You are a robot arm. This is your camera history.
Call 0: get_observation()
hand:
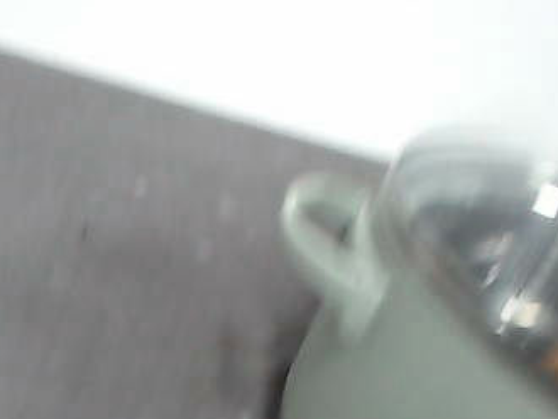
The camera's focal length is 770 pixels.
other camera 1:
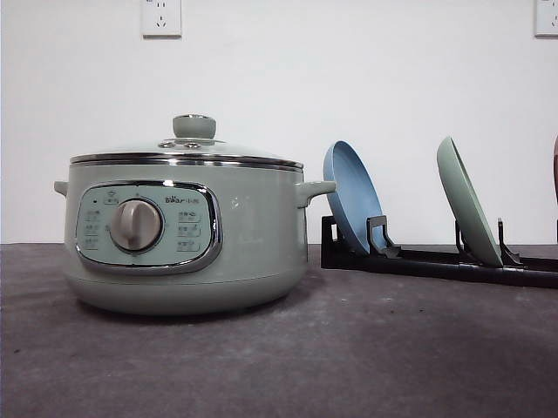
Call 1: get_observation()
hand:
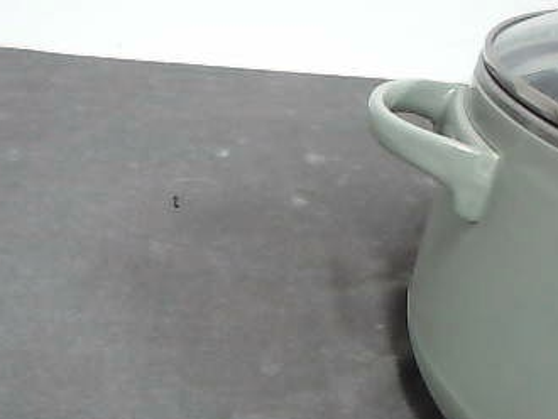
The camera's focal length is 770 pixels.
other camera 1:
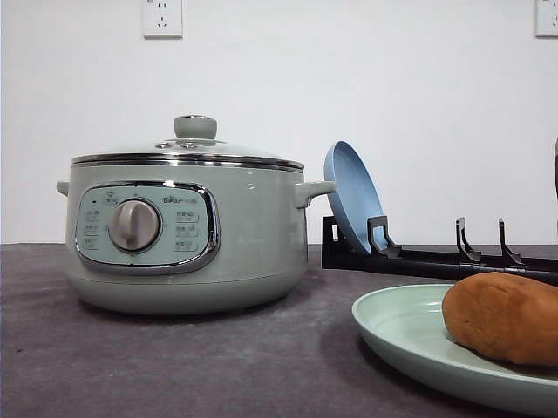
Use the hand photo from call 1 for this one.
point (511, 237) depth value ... 24.5 centimeters.
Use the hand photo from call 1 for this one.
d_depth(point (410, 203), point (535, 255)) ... 27.1 centimeters.
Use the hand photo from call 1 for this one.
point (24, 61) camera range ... 70.1 centimeters.
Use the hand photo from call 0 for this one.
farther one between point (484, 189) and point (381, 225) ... Point (484, 189).
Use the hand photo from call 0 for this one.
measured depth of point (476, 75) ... 76.6 centimeters.
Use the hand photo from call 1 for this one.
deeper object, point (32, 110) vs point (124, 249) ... Point (32, 110).
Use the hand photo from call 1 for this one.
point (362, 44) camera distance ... 74.2 centimeters.
